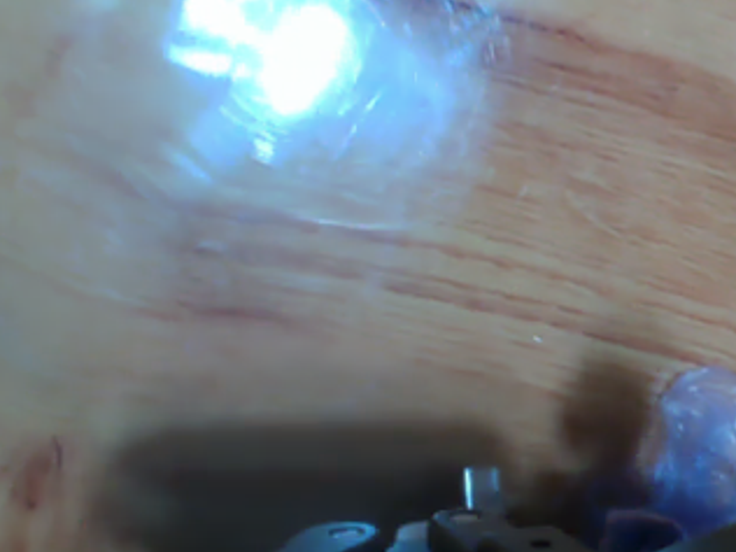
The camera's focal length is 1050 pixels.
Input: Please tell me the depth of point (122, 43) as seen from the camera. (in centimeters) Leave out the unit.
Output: 26.4
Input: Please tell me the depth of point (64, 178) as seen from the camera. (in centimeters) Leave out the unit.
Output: 26.4
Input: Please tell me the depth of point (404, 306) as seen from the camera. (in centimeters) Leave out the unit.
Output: 27.3
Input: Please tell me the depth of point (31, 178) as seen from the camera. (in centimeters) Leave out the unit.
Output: 26.3
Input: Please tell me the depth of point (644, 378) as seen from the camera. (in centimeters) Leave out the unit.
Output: 28.0
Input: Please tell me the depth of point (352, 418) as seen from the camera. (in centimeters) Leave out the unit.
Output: 27.3
